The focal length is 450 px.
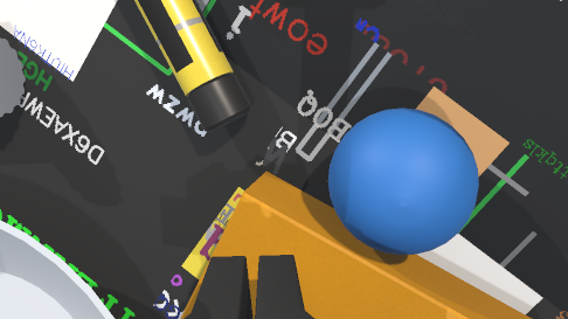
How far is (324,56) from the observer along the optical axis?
0.140 m

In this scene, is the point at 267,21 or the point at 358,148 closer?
the point at 358,148

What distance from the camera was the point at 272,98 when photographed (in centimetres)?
14.6

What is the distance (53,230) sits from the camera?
17.5 centimetres

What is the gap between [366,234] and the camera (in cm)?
11.3

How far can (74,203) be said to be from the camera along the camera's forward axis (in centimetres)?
17.1

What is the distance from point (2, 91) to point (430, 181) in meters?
0.142

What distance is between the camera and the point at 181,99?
153 millimetres

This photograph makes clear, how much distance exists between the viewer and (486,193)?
0.138 metres

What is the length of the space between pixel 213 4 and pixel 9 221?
0.386 feet

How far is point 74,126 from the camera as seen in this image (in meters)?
0.164

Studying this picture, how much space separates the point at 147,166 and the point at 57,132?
0.037 metres

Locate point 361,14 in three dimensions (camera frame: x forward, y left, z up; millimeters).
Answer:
(135, -24, 44)

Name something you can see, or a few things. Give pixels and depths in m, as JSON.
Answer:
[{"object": "ball", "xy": [403, 181], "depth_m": 0.103}, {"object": "box", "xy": [376, 286], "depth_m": 0.123}]

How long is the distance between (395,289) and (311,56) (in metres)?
0.074

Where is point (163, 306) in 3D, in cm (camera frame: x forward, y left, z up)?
(17.2, 4.6, -5.6)
